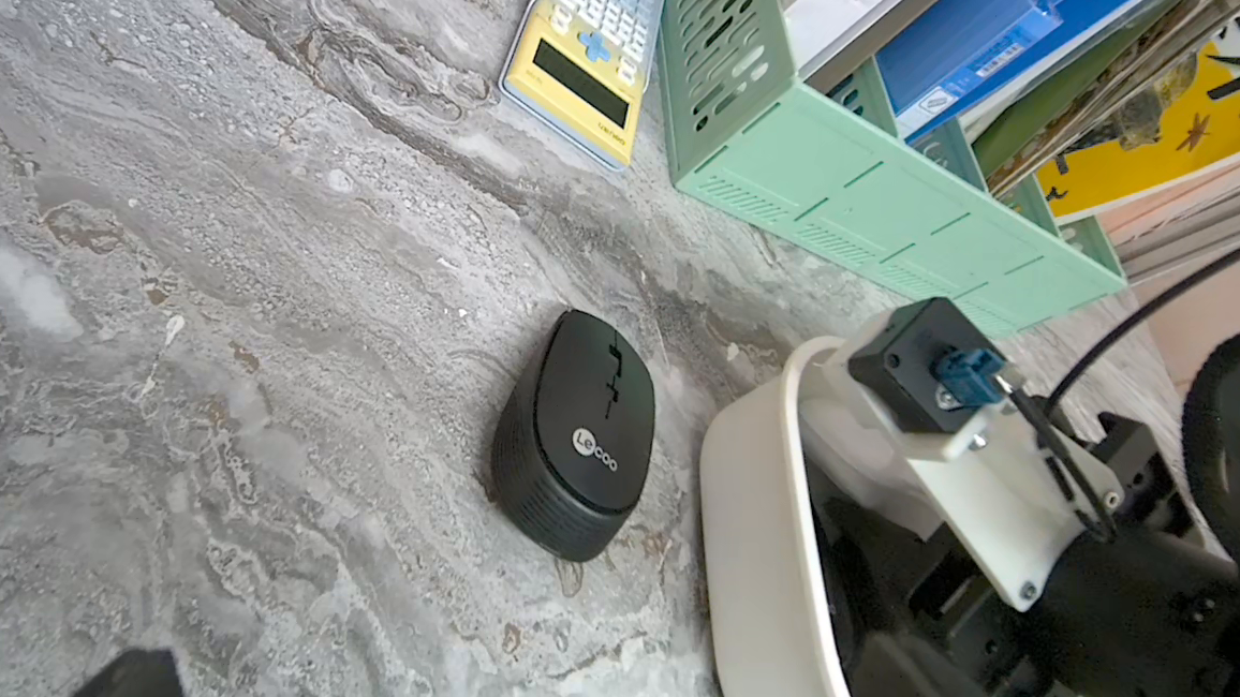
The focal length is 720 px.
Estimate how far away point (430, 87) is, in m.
0.336
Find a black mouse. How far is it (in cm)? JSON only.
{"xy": [575, 429], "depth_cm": 25.7}
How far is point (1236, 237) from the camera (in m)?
0.682
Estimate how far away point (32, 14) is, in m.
0.250
